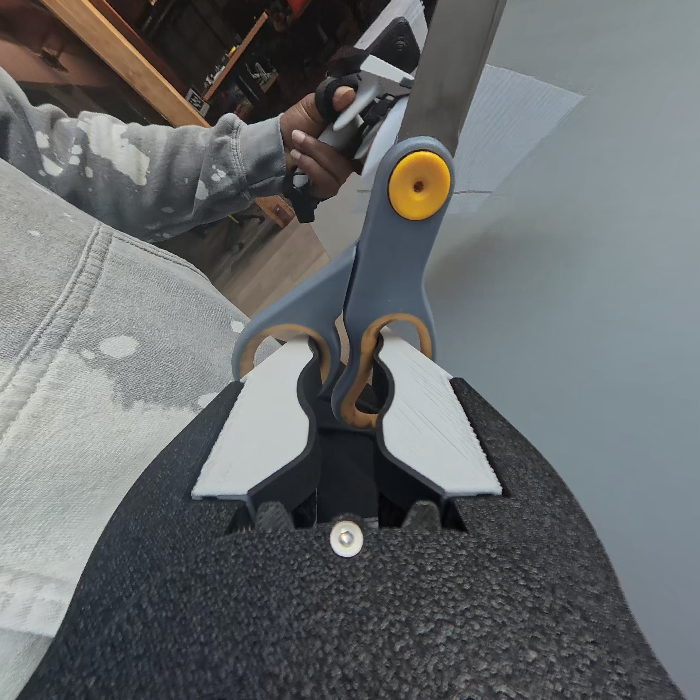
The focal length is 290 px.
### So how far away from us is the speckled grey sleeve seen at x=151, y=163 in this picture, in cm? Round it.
32 cm

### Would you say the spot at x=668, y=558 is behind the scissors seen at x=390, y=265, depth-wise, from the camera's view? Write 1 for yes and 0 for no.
1

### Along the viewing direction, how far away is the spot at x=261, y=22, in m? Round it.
2.17 m

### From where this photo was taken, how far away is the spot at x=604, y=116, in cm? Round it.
33 cm

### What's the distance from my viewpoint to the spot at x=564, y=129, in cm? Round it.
36 cm

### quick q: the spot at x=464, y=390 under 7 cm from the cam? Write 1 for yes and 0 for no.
0

